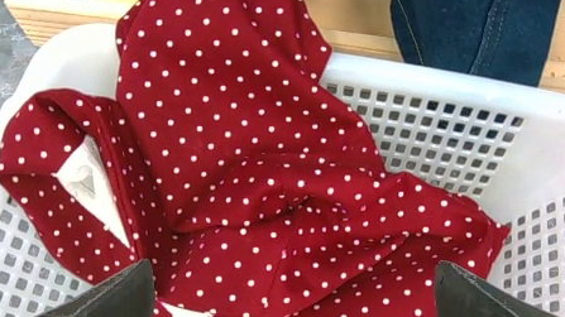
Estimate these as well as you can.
After exchanging the two side halves of this picture, would the left half contain the part of the white basket near column 492, row 118?
Answer: Yes
Should a person facing the camera turn left to look at the white basket near column 492, row 118?
Answer: Yes
